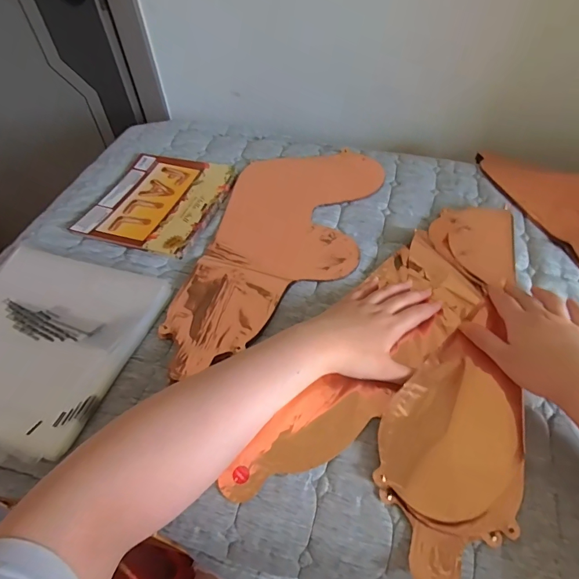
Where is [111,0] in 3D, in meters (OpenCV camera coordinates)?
(-0.347, -0.568, 0.806)

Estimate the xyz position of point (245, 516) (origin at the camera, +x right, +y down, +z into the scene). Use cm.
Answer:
(-3.7, 19.4, 34.3)

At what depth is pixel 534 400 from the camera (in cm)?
38.9

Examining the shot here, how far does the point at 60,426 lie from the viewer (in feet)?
1.245

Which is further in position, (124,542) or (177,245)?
(177,245)

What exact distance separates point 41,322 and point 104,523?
252 mm

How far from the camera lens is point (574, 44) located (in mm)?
694

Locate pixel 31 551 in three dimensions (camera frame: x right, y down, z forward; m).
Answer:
(-0.168, 0.171, 0.270)

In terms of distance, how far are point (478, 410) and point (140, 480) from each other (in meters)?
0.302

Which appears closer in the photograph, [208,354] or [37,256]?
[208,354]

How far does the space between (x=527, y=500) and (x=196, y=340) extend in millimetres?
347

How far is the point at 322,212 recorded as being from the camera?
1.894 feet

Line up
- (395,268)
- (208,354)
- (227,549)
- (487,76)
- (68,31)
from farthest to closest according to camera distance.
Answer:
(68,31), (487,76), (395,268), (208,354), (227,549)

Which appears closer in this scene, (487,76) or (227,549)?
(227,549)

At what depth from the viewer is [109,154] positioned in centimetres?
68.2

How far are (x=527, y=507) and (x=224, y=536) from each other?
0.261 meters

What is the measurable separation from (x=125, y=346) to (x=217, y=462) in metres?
0.167

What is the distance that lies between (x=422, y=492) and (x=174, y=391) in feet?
0.756

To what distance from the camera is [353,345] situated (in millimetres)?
391

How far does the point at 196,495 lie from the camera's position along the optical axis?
0.336 m

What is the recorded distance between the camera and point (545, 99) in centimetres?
75.5

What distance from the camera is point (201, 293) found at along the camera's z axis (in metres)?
0.478

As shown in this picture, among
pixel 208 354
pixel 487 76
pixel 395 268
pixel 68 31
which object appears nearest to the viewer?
pixel 208 354
